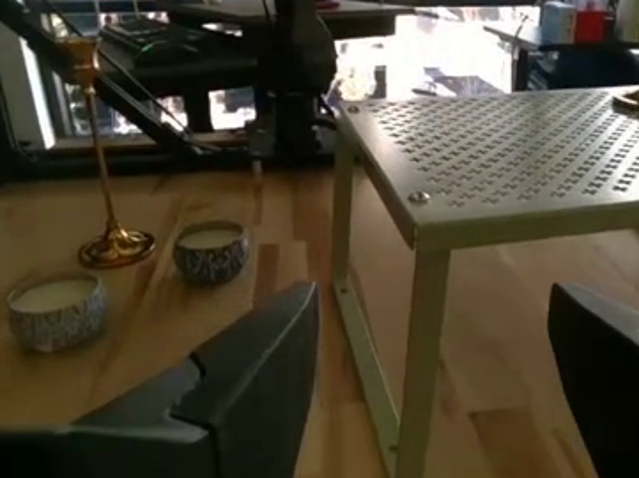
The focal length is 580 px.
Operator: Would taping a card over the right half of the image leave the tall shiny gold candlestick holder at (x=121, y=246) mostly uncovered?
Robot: Yes.
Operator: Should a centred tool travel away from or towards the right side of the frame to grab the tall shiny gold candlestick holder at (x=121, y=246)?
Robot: Away from.
